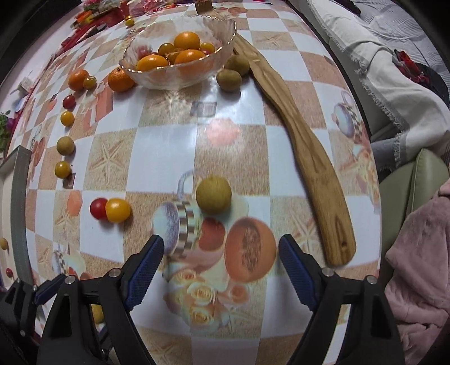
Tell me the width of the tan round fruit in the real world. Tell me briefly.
My estimate is 25 mm.
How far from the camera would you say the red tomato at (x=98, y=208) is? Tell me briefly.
Estimated at 121 mm.
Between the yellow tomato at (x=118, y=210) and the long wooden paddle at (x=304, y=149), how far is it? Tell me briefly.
Somewhere around 160 mm.
